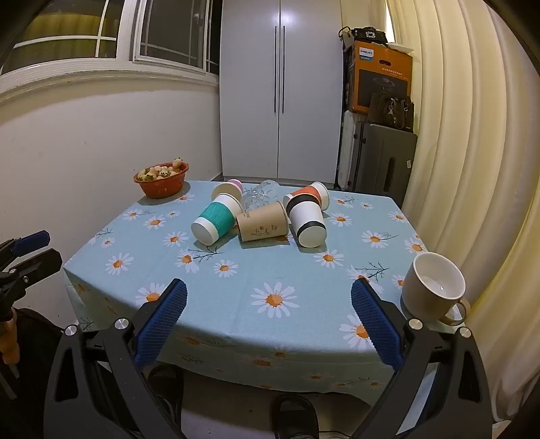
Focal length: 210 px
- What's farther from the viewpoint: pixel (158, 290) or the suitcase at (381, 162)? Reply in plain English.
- The suitcase at (381, 162) is the more distant one.
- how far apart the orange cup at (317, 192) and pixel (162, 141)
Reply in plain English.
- Somewhere around 38 inches.
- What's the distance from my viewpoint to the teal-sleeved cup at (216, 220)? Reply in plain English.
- Looks like 15 inches.
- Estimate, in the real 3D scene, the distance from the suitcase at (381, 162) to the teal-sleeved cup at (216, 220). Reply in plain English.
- Roughly 44 inches.
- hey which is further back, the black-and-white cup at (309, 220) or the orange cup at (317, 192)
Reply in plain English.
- That would be the orange cup.
